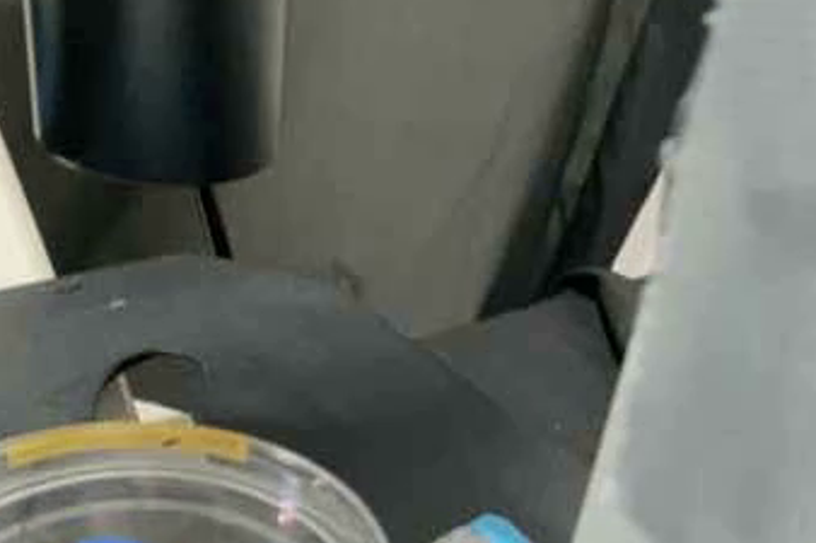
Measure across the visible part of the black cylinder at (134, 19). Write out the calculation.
Physical span ≈ 4.4 cm
Edges: (27, 19), (283, 19)
Apparent span = 283 - 27 = 256 px
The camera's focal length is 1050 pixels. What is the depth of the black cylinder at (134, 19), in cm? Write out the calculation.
Depth = focal length · physical span / apparent span = 1050 · 4.4 / 256 = 18.0 cm
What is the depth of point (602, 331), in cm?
80.3
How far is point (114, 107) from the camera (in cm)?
18.6
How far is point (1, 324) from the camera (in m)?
0.295
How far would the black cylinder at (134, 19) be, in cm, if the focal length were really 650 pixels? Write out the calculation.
Depth = focal length · physical span / apparent span = 650 · 4.4 / 256 = 11.2 cm
